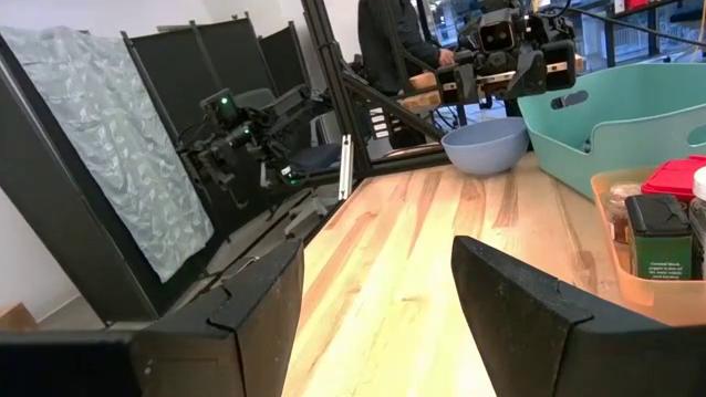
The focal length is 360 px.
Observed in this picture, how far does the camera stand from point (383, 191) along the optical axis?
2.346 ft

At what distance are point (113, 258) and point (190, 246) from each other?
579 mm

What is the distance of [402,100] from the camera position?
1857 millimetres

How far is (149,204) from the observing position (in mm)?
2328

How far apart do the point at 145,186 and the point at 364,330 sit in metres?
2.39

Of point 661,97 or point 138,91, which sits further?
point 138,91

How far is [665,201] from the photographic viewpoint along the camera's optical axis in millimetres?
267

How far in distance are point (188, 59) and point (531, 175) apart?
10.019 ft

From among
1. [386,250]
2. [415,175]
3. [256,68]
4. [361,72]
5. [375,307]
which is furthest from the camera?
[256,68]

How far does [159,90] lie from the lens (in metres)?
2.65

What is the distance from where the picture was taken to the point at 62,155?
1.85 metres

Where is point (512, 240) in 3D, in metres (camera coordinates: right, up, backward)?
(0.191, -0.050, -0.430)

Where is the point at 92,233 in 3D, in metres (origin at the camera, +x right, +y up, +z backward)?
(-1.476, -0.201, -2.015)

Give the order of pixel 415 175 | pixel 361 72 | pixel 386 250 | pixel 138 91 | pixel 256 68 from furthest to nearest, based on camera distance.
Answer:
pixel 256 68, pixel 138 91, pixel 361 72, pixel 415 175, pixel 386 250

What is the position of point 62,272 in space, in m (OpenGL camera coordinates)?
(-1.892, -0.483, -2.315)

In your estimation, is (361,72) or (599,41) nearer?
(361,72)

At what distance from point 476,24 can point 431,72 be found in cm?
140.1

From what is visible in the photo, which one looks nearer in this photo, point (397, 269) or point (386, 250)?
point (397, 269)

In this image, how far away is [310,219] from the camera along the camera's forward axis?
289.7cm

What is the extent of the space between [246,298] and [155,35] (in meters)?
3.25

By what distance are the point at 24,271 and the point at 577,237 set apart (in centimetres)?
285.5

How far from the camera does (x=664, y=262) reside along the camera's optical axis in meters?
0.24

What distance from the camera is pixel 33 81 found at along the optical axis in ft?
5.83
